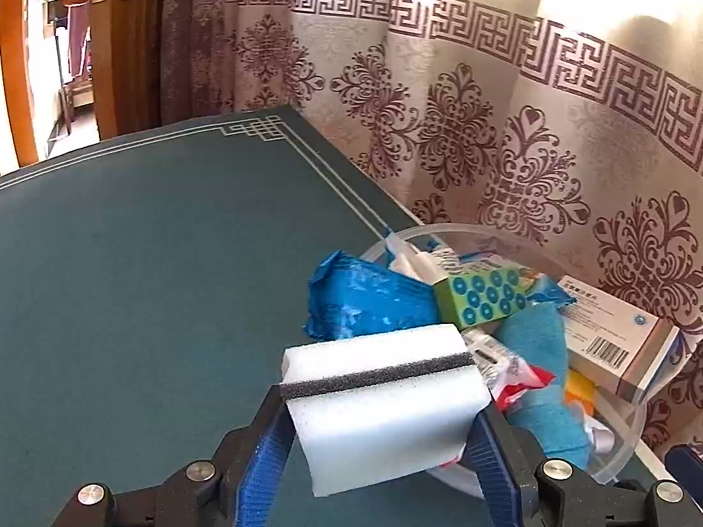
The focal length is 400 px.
From the camera's view, the space between the green block at column 470, row 298 and the blue snack packet at column 355, row 298 lies on which side of the blue snack packet at column 355, row 298, right or left?
=> right
Which side of the frame, right or left, holds the green block at column 470, row 298?
=> right
